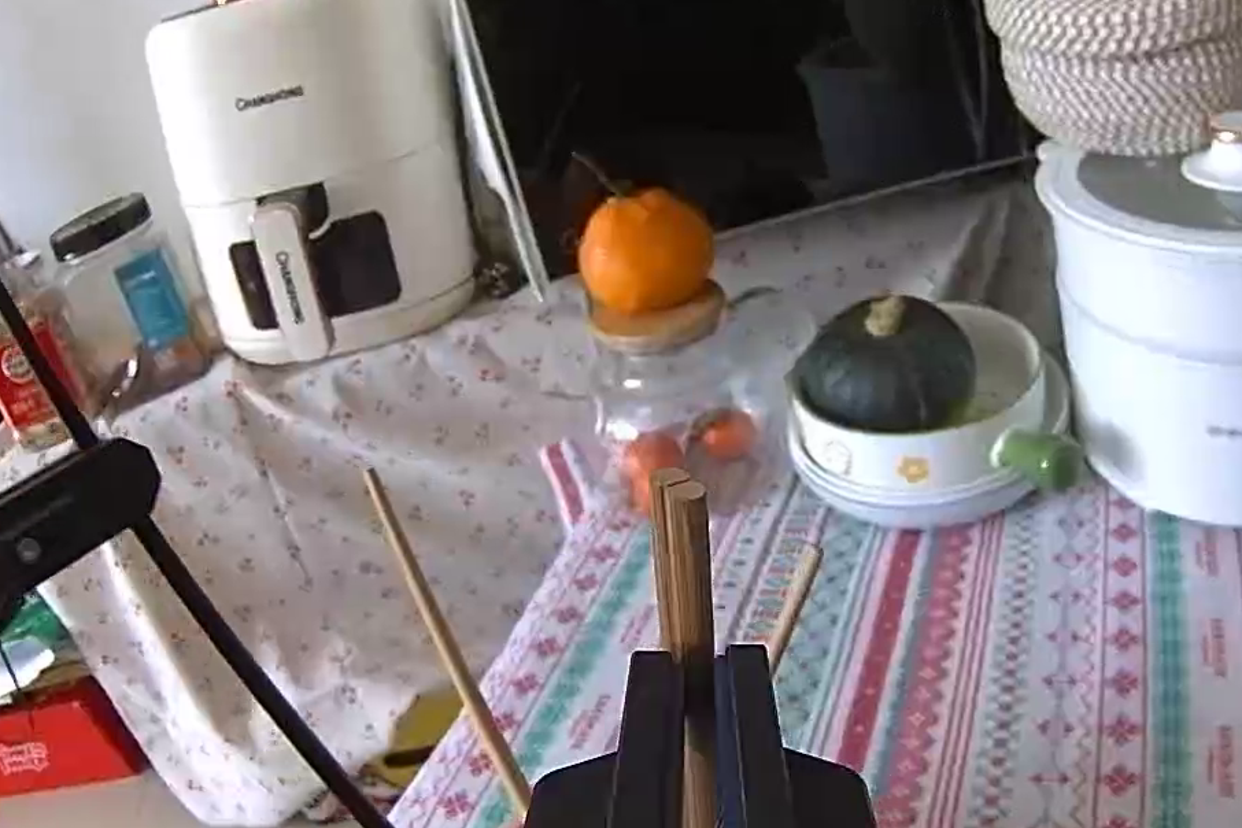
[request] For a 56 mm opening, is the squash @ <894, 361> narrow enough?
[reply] no
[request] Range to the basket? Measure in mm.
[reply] approximately 471 mm
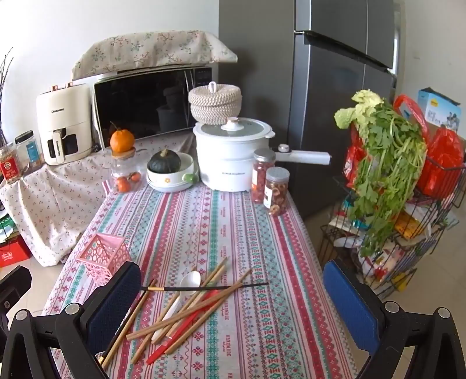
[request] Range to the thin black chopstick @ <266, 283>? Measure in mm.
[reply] approximately 393 mm
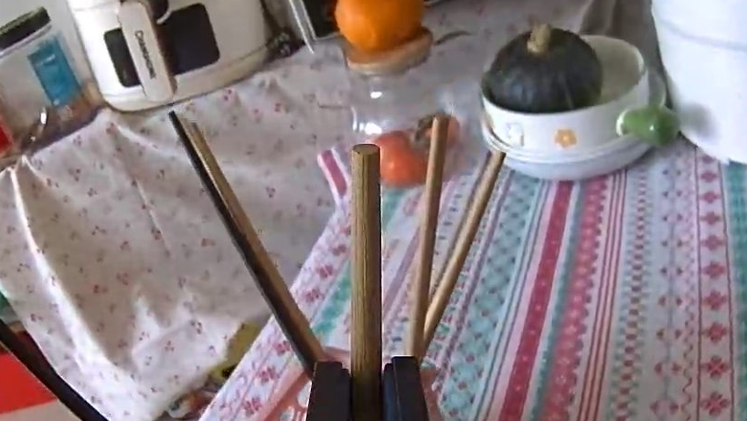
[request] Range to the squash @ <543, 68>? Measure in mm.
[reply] approximately 552 mm
